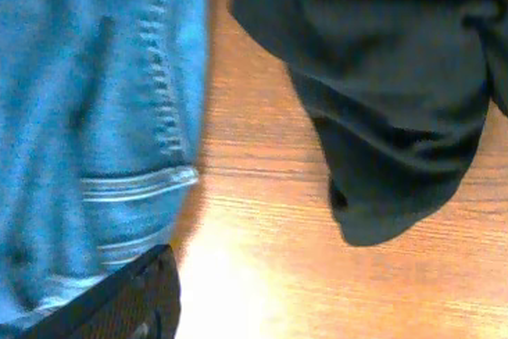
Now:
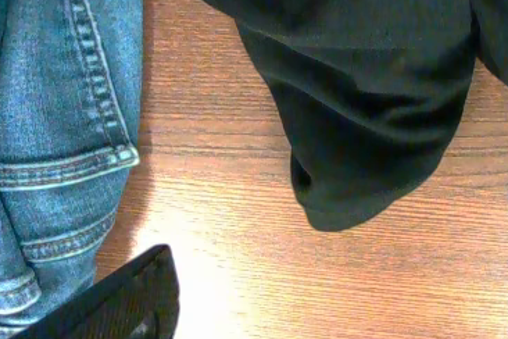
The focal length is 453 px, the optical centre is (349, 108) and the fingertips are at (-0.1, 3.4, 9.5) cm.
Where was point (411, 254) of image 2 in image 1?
[431, 271]
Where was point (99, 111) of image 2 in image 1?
[166, 136]
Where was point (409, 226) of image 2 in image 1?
[429, 245]
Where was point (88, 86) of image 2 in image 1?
[158, 115]
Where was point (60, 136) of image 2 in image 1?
[135, 157]
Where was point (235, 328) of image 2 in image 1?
[269, 333]
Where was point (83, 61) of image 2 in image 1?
[156, 94]
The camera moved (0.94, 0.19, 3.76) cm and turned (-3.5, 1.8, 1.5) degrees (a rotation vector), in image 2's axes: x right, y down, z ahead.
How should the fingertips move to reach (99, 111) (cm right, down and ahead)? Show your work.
In image 1: (166, 136)
Lens distortion: small
Without the rotation = (166, 136) rotated by (3.5, -1.8, -1.5) degrees = (150, 113)
Parallax in x = 150 - 99 = 51 px
Pixels from centre = 150 - 349 = -199 px
Depth = (focal length × move right - pixels from centre × move ahead) / parallax = (453 × 0.94 - (-199) × 3.76) / 51 = (425.82 - (-748.24)) / 51 = 1174.06 / 51 = 23.0 cm
Right of the camera ≈ -12.9 cm
Down from the camera ≈ 0.2 cm
From the fingertips = (right, down, depth) - fingertips = (-12.9, 0.2, 23.0) - (-0.1, 3.4, 9.5) = (-12.8, -3.2, 13.5) cm
Between the fingers? no
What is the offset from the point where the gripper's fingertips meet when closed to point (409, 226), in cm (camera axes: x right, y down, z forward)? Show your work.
In image 1: (429, 245)
Lens distortion: small
Without the rotation = (429, 245) rotated by (3.5, -1.8, -1.5) degrees = (416, 213)
Parallax in y = 213 - 226 = -13 px
Pixels from centre = 213 - 108 = 105 px
Depth = (focal length × move down - pixels from centre × move ahead) / parallax = (453 × 0.19 - 105 × 3.76) / (-13) = (86.07 - 394.8) / (-13) = -308.73 / (-13) = 23.7 cm
Right of the camera = (x - centre x) × depth / focal length = (409 - 349) × 23.7 / 453 = 3.1 cm
Down from the camera = (y - centre y) × depth / focal length = (226 - 108) × 23.7 / 453 = 6.2 cm
From the fingertips = (right, down, depth) - fingertips = (3.1, 6.2, 23.7) - (-0.1, 3.4, 9.5) = (3.2, 2.8, 14.2) cm
Between the fingers? no
